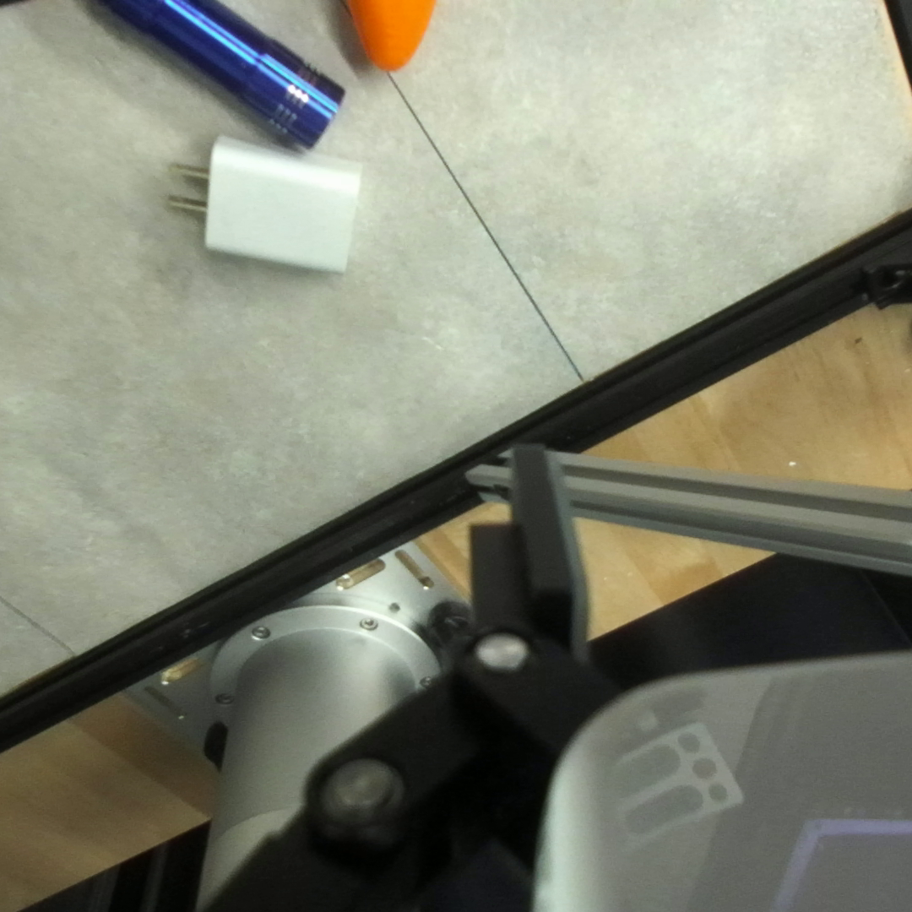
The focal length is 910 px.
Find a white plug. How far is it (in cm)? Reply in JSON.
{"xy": [282, 194], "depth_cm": 32.2}
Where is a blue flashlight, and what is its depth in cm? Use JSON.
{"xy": [260, 84], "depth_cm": 30.6}
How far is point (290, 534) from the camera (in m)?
0.441
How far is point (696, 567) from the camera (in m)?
0.477
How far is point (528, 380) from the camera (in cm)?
40.3
